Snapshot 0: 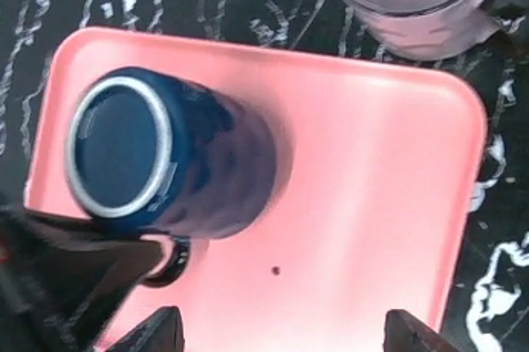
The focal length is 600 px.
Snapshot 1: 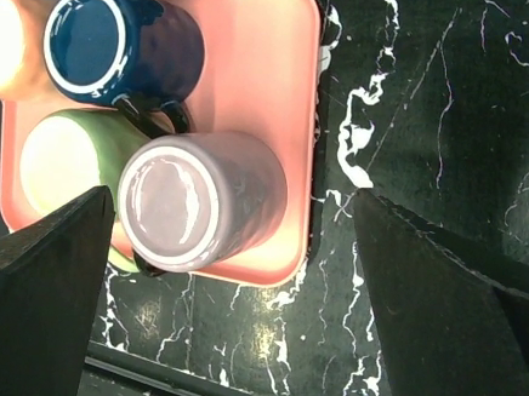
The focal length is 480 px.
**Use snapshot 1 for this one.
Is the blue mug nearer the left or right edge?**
left

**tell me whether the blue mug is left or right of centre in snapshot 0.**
left

